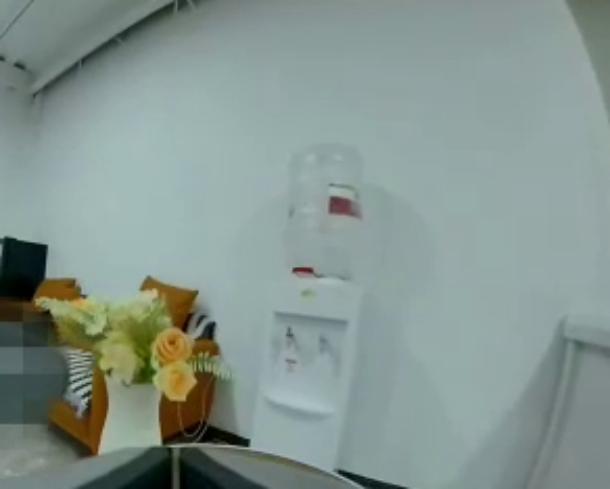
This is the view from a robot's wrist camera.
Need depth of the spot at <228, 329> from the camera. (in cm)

145.6

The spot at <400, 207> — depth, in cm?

133.1

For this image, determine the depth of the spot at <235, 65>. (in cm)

169.9

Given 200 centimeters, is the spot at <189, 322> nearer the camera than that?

yep

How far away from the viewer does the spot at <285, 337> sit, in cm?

104.7

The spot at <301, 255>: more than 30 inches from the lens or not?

yep

